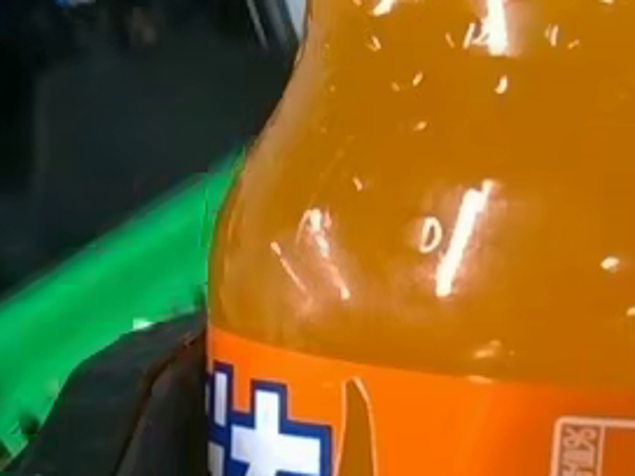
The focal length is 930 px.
How far from the camera would you say the surface at x=271, y=330 is? Report lengths in mm. ~74 mm
So how far away from us is the surface at x=514, y=148 in this picture? Report lengths in mm. ~72 mm
Taking depth into account, what's the distance between the surface at x=514, y=148 and the surface at x=253, y=411? Report lengths in mm. ~29 mm
Along the viewing direction, how far away is the surface at x=370, y=365? Report lengths in mm. ~68 mm
Judging from the image, how far is the surface at x=271, y=330 from the surface at x=370, y=365? Report lengths in mm. ~10 mm
